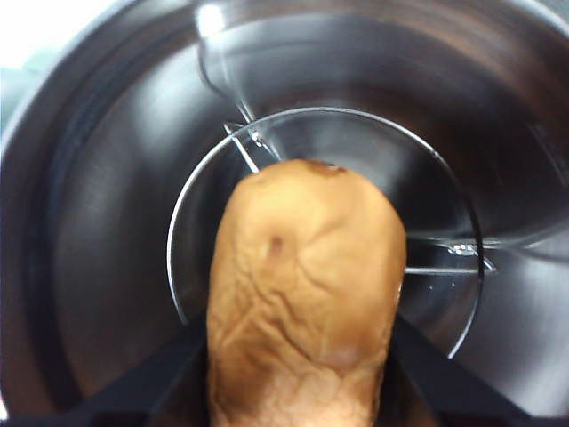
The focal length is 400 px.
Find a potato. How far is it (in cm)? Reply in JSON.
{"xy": [308, 264], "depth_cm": 8.0}
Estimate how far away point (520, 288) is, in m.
0.18
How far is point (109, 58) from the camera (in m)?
0.12
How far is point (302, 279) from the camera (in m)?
0.08
